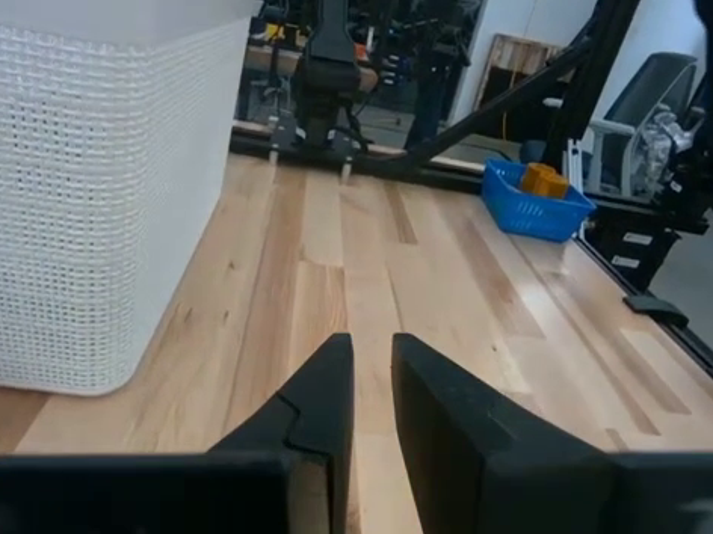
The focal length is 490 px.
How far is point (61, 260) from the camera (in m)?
0.22
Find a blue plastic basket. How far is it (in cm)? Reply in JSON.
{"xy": [529, 214], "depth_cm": 62.6}
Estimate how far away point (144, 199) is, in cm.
23.3
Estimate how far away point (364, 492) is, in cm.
26.2
